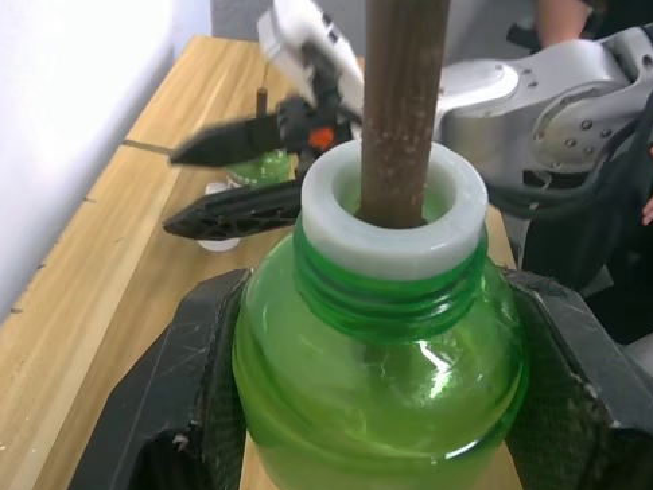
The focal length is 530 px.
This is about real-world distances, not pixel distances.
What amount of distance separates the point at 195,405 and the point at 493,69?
0.23 m

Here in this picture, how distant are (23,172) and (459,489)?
0.31m

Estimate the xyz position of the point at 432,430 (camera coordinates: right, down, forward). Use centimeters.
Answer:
(1.3, 2.3, 6.7)

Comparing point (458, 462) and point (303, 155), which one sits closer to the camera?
point (458, 462)

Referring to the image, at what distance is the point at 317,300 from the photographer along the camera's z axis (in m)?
0.07

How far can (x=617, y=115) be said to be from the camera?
233 mm

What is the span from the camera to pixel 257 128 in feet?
0.87

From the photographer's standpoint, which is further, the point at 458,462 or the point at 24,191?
the point at 24,191

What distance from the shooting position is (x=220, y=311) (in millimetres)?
76

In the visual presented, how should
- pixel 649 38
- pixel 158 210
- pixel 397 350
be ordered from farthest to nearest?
1. pixel 158 210
2. pixel 649 38
3. pixel 397 350

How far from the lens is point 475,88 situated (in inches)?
9.62

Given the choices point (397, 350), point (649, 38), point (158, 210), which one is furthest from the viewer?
point (158, 210)

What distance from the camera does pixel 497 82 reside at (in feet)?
0.80

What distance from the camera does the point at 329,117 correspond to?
9.64 inches

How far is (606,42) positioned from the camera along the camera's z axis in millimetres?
246

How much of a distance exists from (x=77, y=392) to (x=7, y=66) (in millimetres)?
174

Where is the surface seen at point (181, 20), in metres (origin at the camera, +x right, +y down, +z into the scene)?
(-0.154, -0.237, 0.557)

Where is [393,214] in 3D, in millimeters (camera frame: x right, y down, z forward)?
(8, -4, 63)

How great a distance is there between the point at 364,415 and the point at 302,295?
0.055 ft

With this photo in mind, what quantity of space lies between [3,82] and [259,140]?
14.1 cm

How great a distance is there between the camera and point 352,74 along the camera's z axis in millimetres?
244

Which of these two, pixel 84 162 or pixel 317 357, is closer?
pixel 317 357

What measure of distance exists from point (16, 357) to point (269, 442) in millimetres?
243
